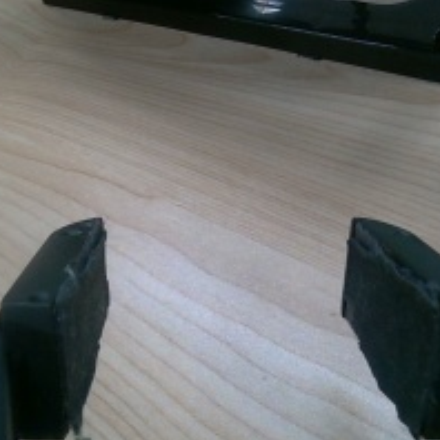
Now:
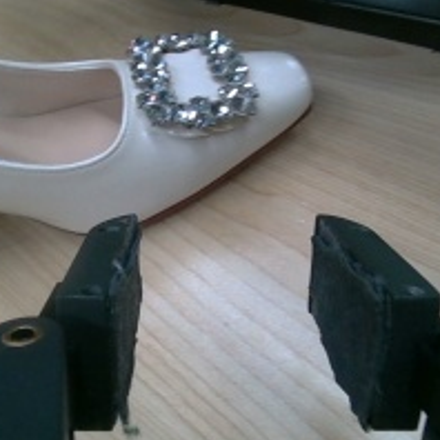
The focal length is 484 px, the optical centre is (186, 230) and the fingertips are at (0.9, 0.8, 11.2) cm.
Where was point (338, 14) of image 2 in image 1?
[220, 26]
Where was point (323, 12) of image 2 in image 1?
[207, 24]
